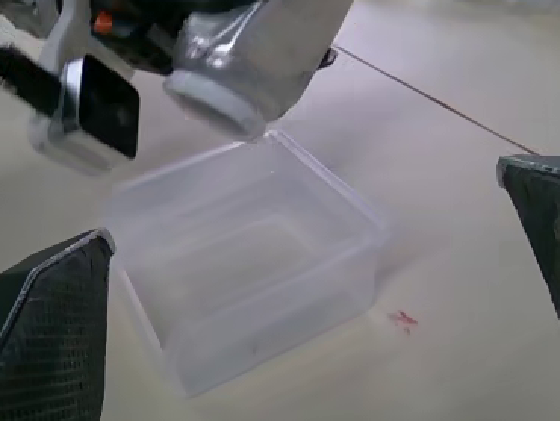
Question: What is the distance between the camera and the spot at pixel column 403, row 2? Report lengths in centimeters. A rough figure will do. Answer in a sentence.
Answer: Along the camera's viewing axis, the spot at pixel column 403, row 2 is 60 centimeters out.

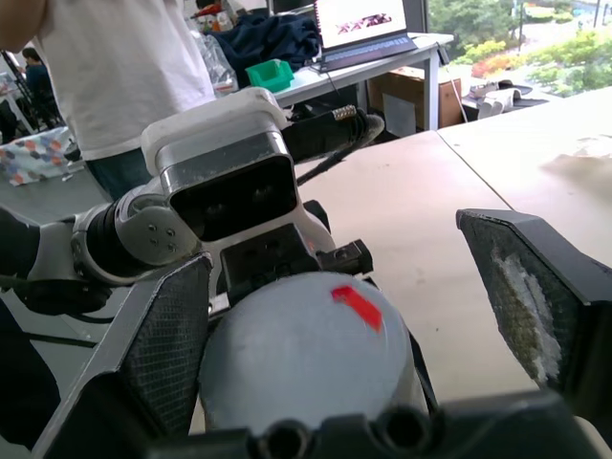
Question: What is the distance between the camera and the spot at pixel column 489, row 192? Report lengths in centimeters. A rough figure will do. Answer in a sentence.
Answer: Along the camera's viewing axis, the spot at pixel column 489, row 192 is 46 centimeters out.

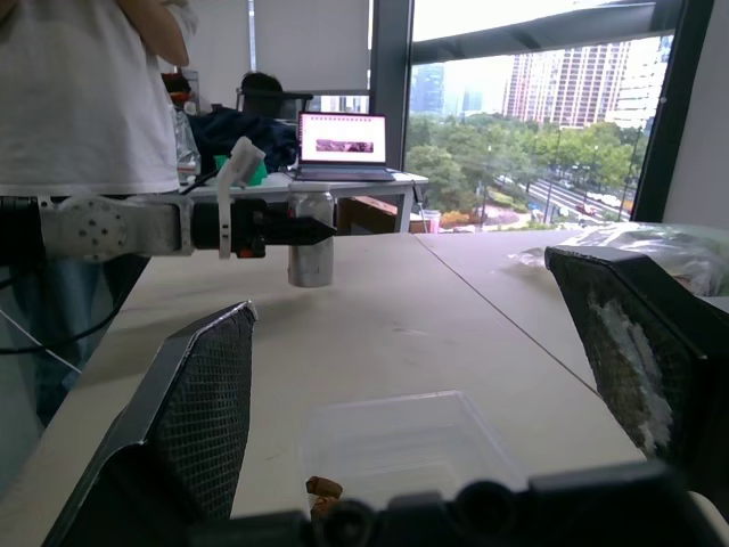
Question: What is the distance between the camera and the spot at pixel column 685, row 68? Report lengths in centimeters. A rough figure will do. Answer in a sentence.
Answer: Along the camera's viewing axis, the spot at pixel column 685, row 68 is 81 centimeters out.

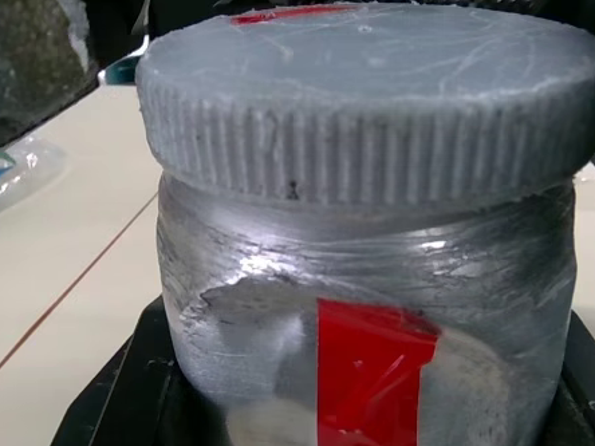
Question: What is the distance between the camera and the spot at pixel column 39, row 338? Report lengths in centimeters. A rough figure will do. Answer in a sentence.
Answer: Along the camera's viewing axis, the spot at pixel column 39, row 338 is 28 centimeters out.

